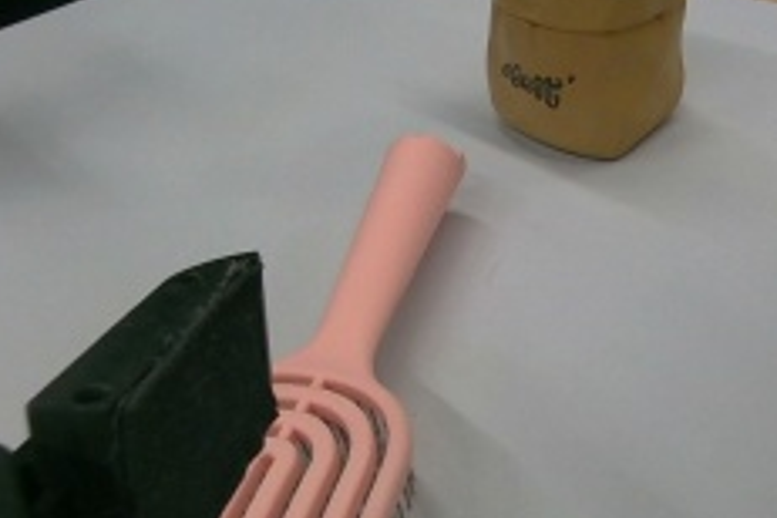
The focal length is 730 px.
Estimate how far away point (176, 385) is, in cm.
7.3
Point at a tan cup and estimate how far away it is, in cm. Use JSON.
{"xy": [586, 18], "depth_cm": 26.3}
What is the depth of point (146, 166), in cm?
35.1
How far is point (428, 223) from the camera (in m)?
0.255
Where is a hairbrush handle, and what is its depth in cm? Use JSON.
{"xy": [422, 169], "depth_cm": 26.2}
